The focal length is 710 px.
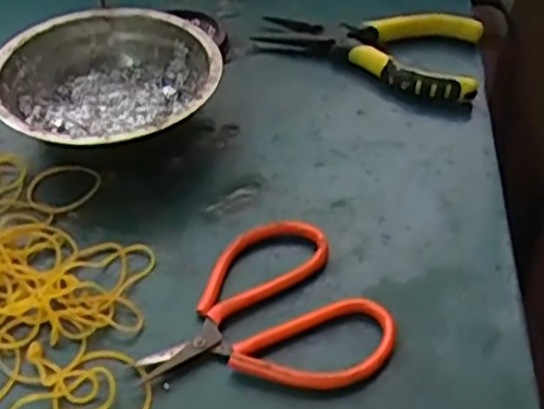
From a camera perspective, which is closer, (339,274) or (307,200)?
(339,274)

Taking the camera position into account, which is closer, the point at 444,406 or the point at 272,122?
the point at 444,406

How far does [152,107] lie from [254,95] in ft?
0.216

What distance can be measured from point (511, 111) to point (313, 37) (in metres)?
0.438

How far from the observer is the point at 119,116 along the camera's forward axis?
0.407 m

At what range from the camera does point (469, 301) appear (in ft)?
1.109

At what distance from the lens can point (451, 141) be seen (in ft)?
1.363

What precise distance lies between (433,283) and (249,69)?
0.197 metres

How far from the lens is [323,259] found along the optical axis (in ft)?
1.148

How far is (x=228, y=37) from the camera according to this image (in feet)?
1.605

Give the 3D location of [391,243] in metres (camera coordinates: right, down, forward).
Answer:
(0.062, 0.020, 0.365)

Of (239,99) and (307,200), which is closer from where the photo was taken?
(307,200)

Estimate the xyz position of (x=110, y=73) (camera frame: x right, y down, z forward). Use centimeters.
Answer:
(-9.9, -8.0, 44.0)

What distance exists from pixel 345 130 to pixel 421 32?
93mm

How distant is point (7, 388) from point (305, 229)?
156 millimetres

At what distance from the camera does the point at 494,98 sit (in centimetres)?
82.3

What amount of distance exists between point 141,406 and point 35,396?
0.044 meters

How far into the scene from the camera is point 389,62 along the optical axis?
17.38 inches

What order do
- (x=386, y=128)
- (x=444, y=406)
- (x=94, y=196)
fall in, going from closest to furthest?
(x=444, y=406), (x=94, y=196), (x=386, y=128)

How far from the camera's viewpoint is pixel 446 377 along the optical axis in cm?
31.1

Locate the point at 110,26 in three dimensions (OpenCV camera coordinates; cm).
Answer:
(-9.9, -10.9, 44.3)

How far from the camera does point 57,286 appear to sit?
0.335 metres

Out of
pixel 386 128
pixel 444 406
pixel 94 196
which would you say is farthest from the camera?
pixel 386 128
